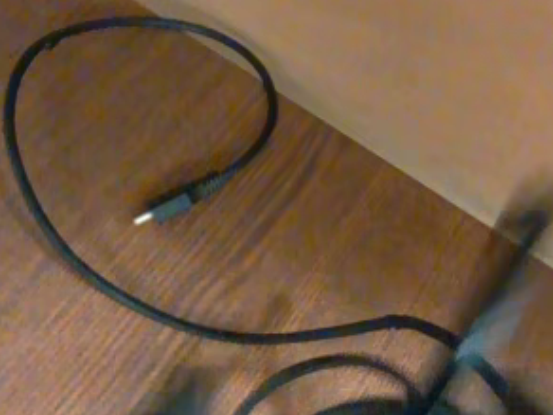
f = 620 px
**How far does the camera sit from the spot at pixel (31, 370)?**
32.1 cm.

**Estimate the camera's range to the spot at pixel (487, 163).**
31.6 cm.

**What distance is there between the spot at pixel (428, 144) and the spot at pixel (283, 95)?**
10.2 cm.

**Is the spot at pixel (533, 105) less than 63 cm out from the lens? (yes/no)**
Yes.

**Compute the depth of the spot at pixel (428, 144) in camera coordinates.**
33.7 cm.

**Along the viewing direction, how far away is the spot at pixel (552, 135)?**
26.7 cm.

